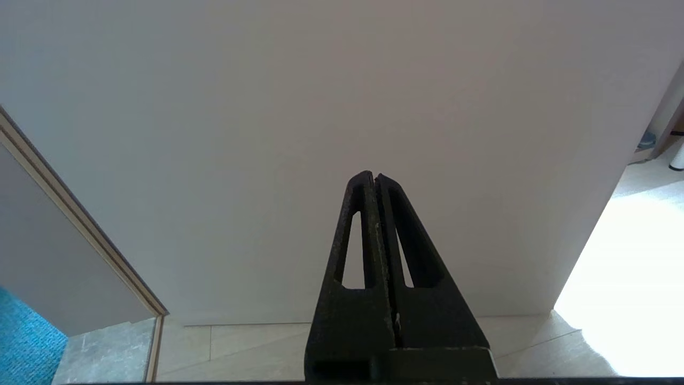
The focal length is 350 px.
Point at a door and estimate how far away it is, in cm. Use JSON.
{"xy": [320, 107], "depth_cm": 49.9}
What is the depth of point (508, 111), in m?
0.494
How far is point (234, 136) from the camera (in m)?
0.533
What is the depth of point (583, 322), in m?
0.821
